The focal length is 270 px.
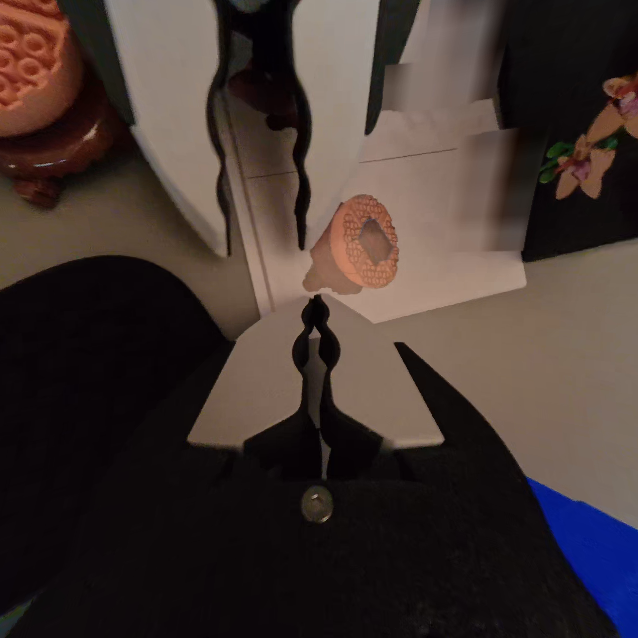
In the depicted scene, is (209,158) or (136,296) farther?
(136,296)

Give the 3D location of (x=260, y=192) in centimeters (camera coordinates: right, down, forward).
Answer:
(-3.3, -7.2, 15.2)

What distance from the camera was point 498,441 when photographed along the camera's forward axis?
0.06 meters

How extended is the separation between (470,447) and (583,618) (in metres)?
0.03

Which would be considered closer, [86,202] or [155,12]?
[155,12]

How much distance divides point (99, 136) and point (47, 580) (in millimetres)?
198

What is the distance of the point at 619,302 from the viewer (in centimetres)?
19.3

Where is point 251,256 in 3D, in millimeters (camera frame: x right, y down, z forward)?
(-38, -36, 152)

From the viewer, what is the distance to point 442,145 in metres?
0.17

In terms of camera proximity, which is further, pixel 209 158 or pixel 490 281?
pixel 490 281

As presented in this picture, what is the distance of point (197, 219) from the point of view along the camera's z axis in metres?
0.11

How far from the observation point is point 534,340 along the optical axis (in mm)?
182

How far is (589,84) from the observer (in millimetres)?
129

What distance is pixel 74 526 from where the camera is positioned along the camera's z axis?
121 mm

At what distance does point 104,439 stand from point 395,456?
13.4 centimetres

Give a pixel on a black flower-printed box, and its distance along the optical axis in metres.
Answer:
(586, 155), 0.135 metres

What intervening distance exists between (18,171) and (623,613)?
0.27 meters

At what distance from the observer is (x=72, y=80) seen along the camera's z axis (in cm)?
9.6
